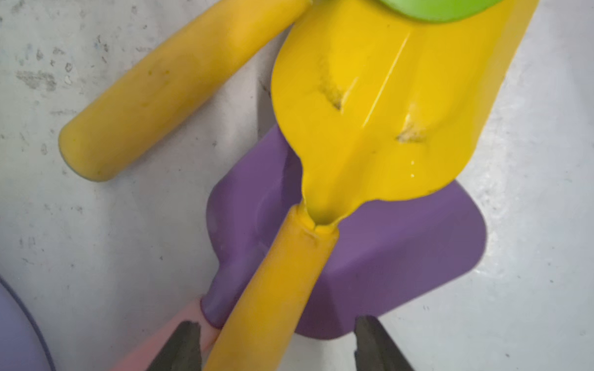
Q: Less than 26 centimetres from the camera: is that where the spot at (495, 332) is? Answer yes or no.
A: yes
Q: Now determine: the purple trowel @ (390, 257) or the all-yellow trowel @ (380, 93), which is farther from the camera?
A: The purple trowel is further.
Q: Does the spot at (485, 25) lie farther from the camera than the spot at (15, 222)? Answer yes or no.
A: no
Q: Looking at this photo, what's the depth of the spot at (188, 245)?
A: I'd say 13.7 centimetres.
